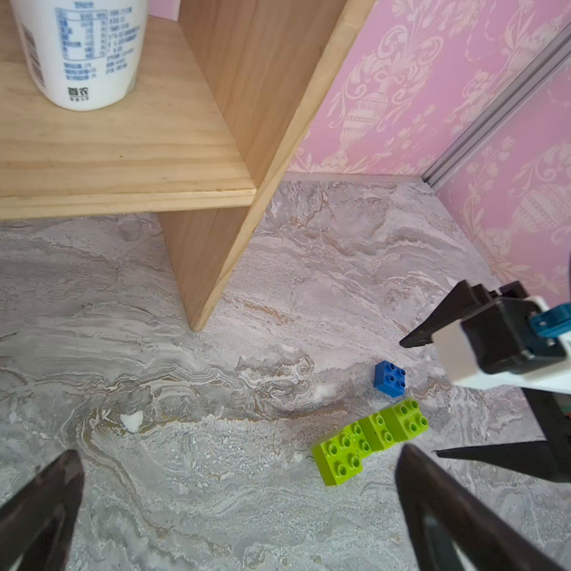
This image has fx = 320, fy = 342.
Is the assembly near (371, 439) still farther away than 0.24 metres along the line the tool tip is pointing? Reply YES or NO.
NO
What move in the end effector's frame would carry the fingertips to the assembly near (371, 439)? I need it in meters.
0.136 right, 0.201 down, 0.166 forward
